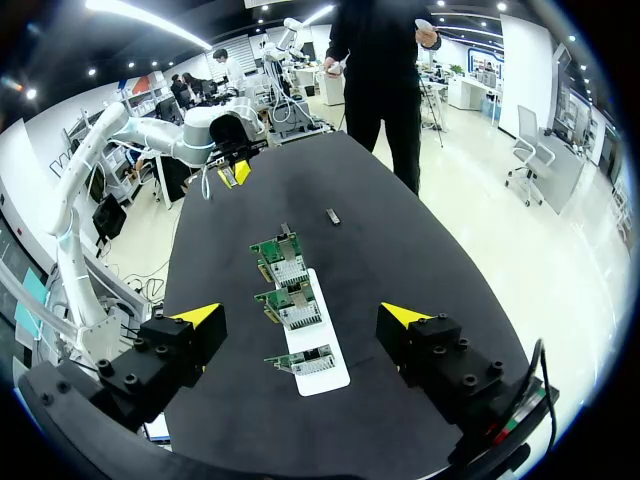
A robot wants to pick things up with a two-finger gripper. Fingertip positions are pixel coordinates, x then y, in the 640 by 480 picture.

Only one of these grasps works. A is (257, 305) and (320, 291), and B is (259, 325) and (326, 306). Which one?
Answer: A

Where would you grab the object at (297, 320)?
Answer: [[256, 308], [321, 290]]

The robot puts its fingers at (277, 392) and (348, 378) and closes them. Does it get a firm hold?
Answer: No

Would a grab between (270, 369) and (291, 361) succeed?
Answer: No

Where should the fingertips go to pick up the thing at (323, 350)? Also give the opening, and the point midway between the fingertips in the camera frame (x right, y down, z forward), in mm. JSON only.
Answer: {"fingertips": [[267, 366], [340, 349]], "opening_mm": 85, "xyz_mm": [-6, 138, 203]}

